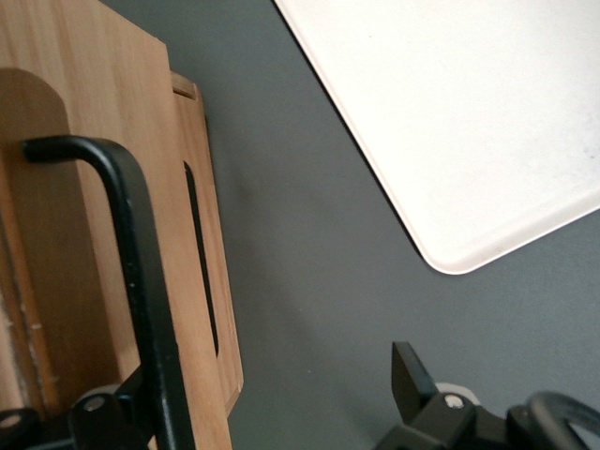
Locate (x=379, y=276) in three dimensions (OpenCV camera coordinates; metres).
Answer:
(0.080, 0.054, 0.386)

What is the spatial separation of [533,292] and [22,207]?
0.417 metres

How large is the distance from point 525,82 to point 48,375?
40.3cm

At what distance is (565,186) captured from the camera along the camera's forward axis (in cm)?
34.3

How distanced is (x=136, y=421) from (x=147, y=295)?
3.8 cm

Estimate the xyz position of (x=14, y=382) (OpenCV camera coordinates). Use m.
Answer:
(-0.084, 0.046, 0.104)

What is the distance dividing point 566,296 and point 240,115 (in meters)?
0.381

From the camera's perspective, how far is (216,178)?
15.51 inches

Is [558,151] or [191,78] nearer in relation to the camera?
[558,151]

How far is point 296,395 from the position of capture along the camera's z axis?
1.400 ft

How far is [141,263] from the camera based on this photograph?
4.22 inches

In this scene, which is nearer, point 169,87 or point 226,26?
point 169,87

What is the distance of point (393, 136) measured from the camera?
1.169 ft

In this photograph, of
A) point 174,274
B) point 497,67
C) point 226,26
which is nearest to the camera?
point 174,274

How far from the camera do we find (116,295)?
14.5 cm

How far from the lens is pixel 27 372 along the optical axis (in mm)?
107

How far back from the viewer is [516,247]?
1.175 feet

